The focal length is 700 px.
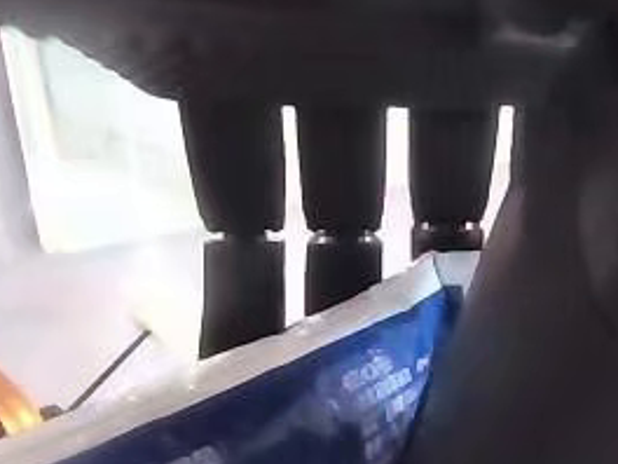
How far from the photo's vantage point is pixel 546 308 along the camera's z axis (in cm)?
5.8

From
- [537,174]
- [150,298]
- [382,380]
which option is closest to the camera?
[537,174]

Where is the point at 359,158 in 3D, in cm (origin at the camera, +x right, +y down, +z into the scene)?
(0.9, -1.2, 12.2)

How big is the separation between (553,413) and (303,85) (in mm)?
41

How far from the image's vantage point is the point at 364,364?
4.02 inches

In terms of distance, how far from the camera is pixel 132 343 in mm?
421

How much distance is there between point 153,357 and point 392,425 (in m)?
0.351

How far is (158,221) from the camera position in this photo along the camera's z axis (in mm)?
418

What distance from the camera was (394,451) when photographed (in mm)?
99

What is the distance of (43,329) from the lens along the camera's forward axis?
391 mm

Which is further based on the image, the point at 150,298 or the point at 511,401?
the point at 150,298

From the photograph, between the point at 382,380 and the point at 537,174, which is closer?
the point at 537,174

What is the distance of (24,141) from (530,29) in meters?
0.346

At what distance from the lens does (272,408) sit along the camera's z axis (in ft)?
0.299

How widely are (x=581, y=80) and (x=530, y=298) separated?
0.018 metres

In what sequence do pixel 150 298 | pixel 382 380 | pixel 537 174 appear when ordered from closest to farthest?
pixel 537 174
pixel 382 380
pixel 150 298

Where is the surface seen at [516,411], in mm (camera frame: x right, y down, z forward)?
(19, 16, 61)

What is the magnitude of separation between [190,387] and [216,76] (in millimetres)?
39

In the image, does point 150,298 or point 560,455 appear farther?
point 150,298

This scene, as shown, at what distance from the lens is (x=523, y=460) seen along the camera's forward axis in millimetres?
62

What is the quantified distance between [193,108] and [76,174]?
289mm

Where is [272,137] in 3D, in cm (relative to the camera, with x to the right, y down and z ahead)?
(-0.5, -1.5, 11.6)

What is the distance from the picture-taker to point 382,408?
0.100m
